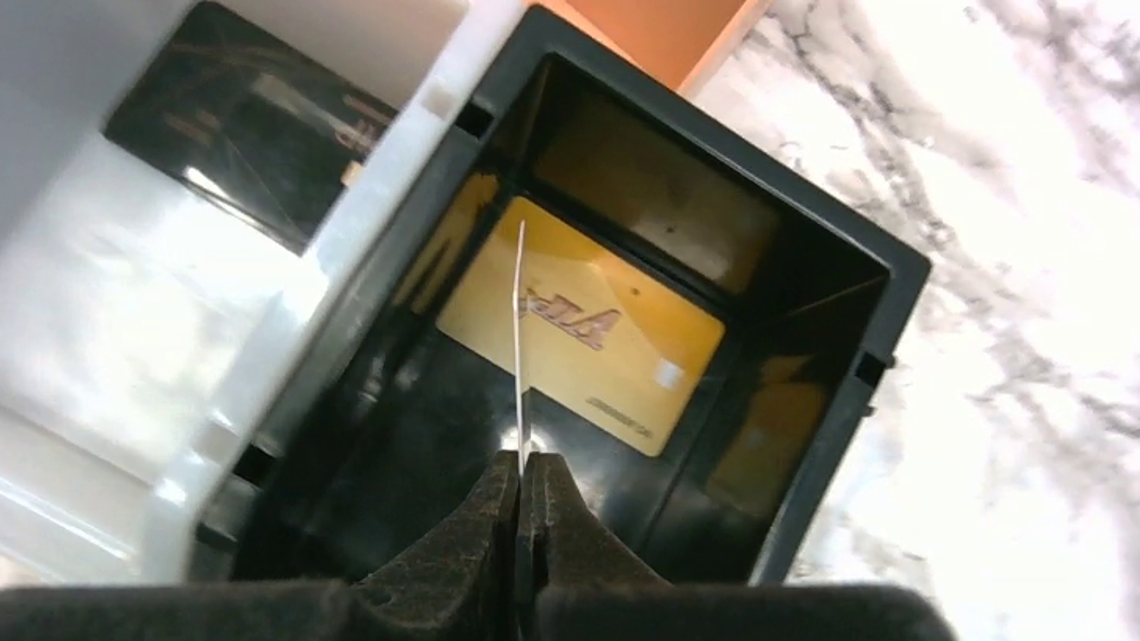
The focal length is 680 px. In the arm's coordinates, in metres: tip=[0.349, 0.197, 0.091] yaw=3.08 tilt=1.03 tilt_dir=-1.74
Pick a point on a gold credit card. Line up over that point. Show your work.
Gold credit card: pixel (620, 344)
Where the gripper would land: (496, 470)
Gap right in the picture ≈ 0.041 m
Gap up in the picture ≈ 0.043 m
Picture right, in the arm's axes = (cos(yaw), sin(yaw)) = (cos(3.08), sin(3.08)) = (-0.998, 0.062)
Picture up, in the arm's axes = (-sin(yaw), cos(yaw)) = (-0.062, -0.998)
Move = gap right × picture right + gap up × picture up = 0.041 × (-0.998, 0.062) + 0.043 × (-0.062, -0.998) = (-0.044, -0.040) m
New position = tip + move = (0.349, 0.197) + (-0.044, -0.040) = (0.305, 0.157) m
Length of the move = √((-0.044)² + (-0.040)²) = 0.059 m
Lined up before the move (within 0.02 m)? 0.059 ≥ 0.02, so no
